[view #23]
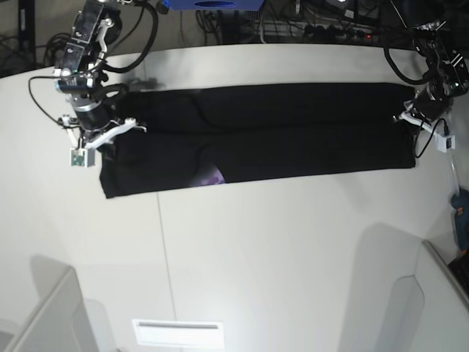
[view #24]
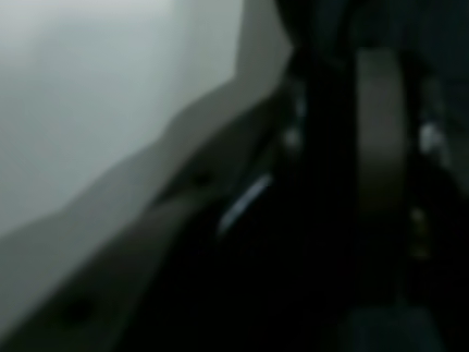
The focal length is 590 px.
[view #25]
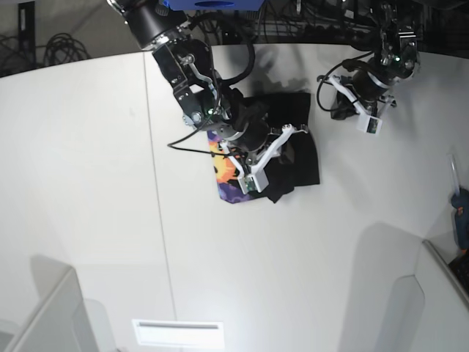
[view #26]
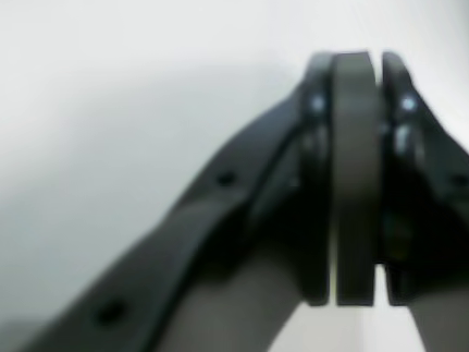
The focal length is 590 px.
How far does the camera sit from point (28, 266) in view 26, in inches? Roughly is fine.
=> 5 inches.
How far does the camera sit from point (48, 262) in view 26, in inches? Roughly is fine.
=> 5 inches.
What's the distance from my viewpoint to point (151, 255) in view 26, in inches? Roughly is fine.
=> 3 inches.
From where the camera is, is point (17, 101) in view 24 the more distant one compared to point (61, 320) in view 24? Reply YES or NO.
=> YES.
